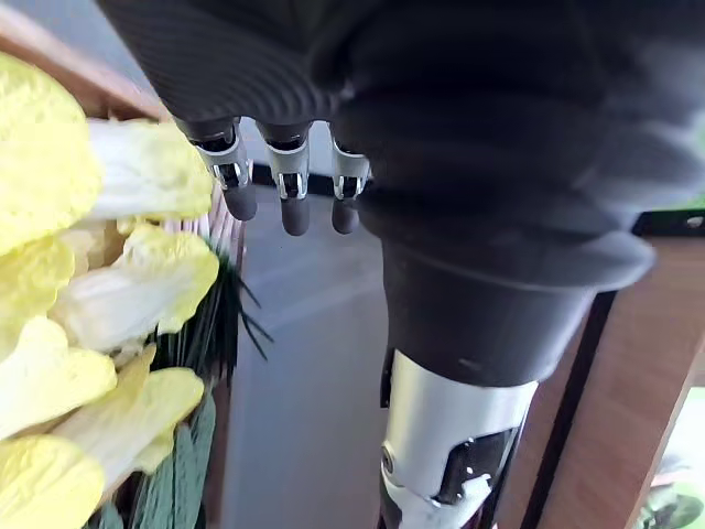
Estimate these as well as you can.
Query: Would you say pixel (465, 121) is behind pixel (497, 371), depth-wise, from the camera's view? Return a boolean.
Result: False
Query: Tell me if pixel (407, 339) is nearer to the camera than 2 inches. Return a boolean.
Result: False
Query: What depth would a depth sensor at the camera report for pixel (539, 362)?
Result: Roughly 2.9 inches
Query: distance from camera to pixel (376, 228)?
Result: Roughly 2.7 inches
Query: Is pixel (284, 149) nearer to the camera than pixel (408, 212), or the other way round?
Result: Pixel (408, 212)
